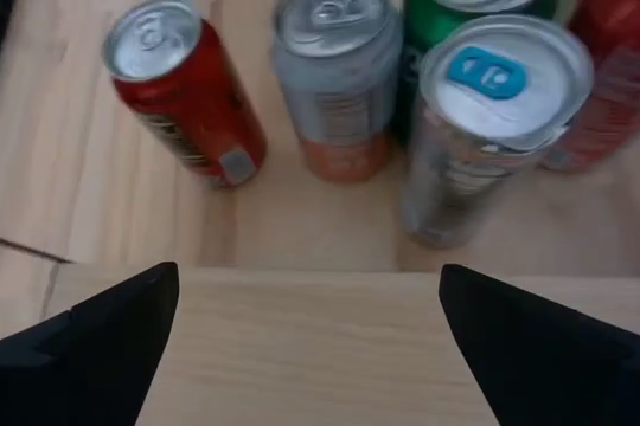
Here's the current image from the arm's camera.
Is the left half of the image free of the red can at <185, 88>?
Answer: no
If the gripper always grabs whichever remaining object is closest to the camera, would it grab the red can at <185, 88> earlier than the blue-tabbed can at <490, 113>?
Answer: no
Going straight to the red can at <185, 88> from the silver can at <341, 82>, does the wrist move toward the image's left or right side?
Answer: left
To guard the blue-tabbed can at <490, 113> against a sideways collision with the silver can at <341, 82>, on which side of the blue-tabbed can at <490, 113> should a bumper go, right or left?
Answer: left
